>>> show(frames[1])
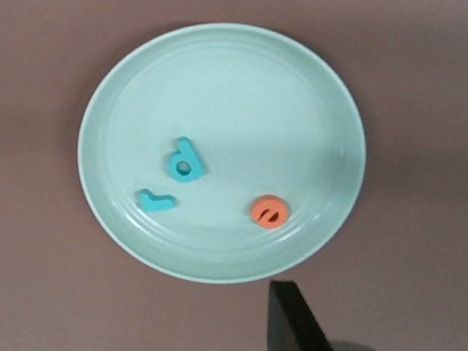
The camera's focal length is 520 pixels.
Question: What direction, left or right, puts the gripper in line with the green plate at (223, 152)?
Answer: right

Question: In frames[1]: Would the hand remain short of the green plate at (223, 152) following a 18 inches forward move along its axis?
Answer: no

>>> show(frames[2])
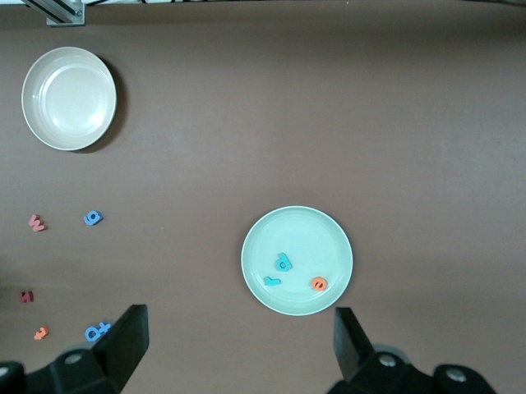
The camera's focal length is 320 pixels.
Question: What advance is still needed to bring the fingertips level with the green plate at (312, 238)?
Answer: ~16.3 inches

